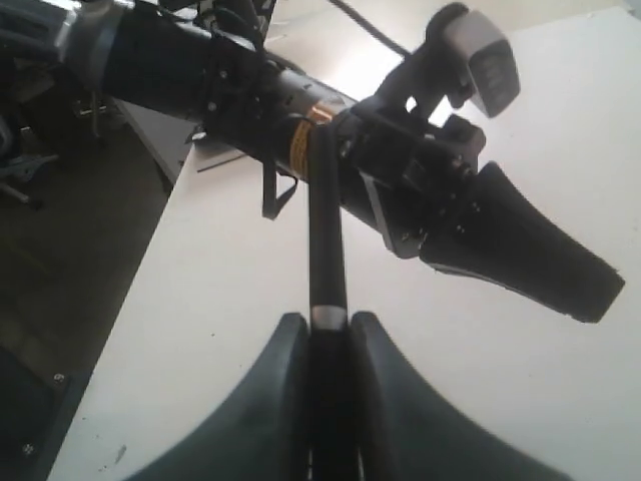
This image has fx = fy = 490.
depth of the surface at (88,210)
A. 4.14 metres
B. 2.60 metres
B.
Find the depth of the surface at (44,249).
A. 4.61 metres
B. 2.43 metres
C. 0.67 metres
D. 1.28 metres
B.
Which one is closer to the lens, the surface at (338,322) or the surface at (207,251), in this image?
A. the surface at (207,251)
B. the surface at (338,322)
B.
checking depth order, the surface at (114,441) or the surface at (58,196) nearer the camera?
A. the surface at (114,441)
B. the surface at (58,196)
A.
